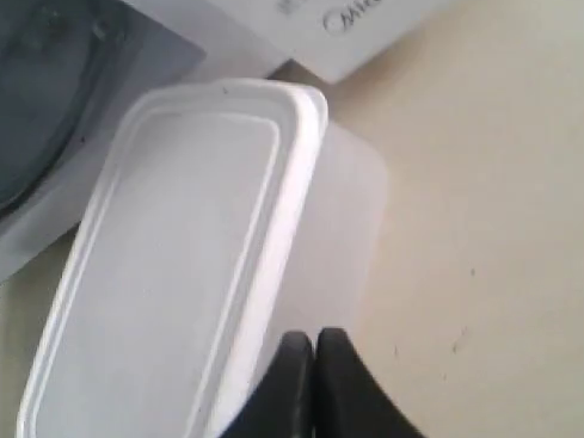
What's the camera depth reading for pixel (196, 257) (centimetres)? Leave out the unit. 21.8
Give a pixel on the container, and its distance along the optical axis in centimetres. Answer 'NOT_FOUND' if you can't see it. (160, 298), 22.6 cm
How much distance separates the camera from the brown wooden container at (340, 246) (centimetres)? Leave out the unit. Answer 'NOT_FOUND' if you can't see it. NOT_FOUND
